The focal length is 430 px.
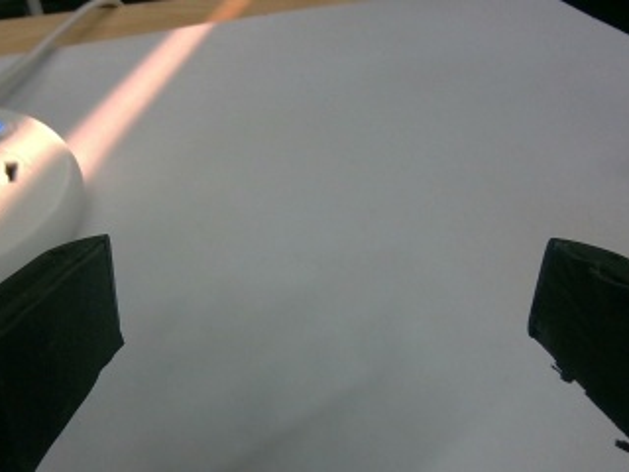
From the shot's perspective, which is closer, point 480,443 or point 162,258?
point 480,443

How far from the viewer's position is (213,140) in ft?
0.89

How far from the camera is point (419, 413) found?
0.603 ft

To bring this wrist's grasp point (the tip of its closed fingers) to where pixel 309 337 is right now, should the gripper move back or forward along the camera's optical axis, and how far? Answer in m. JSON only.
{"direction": "forward", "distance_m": 0.082}

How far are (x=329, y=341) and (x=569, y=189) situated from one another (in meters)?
0.22

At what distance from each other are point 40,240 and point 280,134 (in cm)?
16.3

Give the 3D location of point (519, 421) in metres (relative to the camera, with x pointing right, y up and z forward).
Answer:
(0.089, -0.081, 0.191)

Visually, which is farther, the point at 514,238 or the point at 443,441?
the point at 514,238

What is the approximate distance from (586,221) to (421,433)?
0.639 feet

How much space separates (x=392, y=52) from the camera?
395 millimetres

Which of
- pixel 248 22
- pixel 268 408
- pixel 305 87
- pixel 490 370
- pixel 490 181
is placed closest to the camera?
pixel 268 408

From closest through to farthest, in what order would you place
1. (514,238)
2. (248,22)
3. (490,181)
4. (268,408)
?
(268,408), (514,238), (490,181), (248,22)

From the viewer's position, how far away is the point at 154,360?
0.17 metres

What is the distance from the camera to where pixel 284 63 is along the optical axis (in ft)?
1.14

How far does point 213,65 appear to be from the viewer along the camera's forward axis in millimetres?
329

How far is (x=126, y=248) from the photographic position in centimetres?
20.7

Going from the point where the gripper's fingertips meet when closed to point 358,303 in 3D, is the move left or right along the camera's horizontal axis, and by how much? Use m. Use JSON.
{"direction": "right", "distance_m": 0.020}

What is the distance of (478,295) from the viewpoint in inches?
9.11

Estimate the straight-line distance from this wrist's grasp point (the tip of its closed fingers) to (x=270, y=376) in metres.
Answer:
0.09

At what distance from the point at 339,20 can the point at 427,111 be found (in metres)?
0.15

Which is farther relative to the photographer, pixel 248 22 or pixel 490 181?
pixel 248 22

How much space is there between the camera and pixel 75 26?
1.133 feet

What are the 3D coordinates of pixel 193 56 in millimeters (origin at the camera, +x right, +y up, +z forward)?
(-97, 144, 333)

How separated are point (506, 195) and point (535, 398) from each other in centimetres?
13.8

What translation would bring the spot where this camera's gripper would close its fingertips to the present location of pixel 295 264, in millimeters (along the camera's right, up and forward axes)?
(-11, -7, 108)

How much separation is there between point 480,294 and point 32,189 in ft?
0.74

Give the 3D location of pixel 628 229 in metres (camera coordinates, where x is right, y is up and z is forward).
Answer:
(0.203, 0.004, 0.291)
